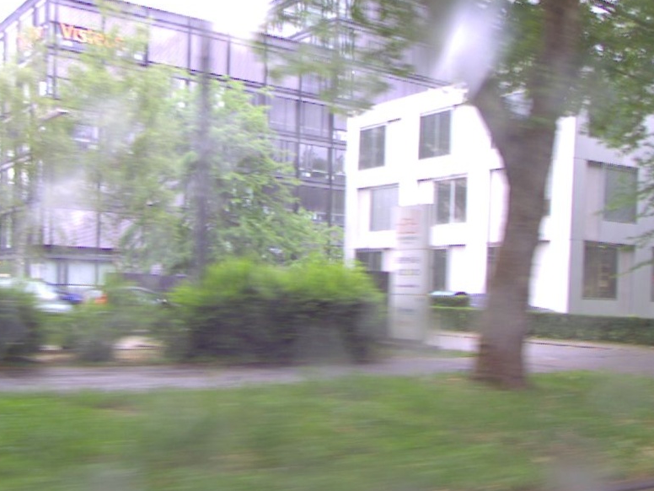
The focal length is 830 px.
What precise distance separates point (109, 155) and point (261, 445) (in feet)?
89.2

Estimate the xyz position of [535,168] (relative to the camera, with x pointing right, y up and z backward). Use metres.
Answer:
(3.01, 1.07, -12.66)

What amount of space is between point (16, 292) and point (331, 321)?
640cm

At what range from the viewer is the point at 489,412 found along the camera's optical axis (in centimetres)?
1020

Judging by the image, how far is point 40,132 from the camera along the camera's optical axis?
33.5m

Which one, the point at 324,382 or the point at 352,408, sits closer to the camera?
the point at 352,408

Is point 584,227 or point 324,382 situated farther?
point 584,227

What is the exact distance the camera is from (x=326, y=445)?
24.9 feet

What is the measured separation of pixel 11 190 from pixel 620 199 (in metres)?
24.2

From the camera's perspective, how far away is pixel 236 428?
27.0 feet

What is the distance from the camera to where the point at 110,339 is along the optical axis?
46.8 ft

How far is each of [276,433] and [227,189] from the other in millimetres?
42490

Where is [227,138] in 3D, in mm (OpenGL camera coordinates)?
(-5560, 5618, -45928)

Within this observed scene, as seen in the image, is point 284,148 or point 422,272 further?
point 284,148

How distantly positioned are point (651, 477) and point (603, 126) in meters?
24.9

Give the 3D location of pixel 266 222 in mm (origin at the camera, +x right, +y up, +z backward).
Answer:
(-3463, 1230, -46610)

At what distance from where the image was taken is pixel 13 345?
12941mm

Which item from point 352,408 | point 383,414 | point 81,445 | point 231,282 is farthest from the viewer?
point 231,282

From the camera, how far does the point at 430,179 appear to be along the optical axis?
44.5 m

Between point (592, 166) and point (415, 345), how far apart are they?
22.9 m

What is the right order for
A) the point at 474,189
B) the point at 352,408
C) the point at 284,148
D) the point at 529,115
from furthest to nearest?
the point at 284,148 > the point at 474,189 > the point at 529,115 > the point at 352,408

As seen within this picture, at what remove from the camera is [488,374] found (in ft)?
40.4

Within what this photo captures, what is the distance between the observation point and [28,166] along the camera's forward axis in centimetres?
3254
